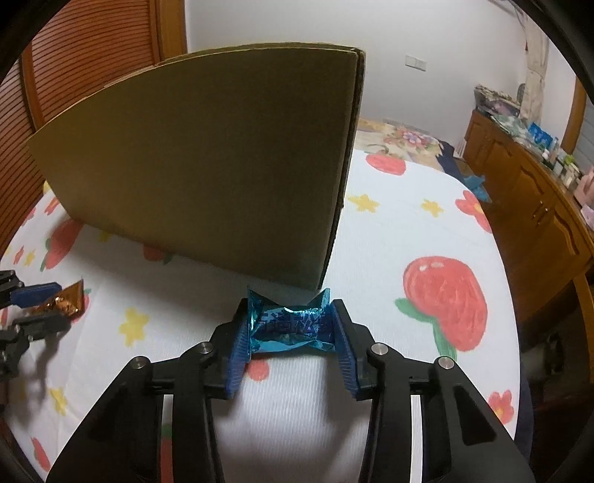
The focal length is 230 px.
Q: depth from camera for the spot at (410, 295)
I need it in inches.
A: 5.2 inches or so.
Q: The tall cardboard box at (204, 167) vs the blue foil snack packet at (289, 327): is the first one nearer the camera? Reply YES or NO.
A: YES
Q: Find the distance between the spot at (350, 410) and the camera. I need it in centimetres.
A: That's 9.1 centimetres.
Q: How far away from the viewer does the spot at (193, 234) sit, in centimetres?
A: Roughly 11.8 centimetres from the viewpoint.
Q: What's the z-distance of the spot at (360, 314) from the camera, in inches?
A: 4.9 inches.
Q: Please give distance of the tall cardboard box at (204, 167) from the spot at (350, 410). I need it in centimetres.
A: About 12.9 centimetres.
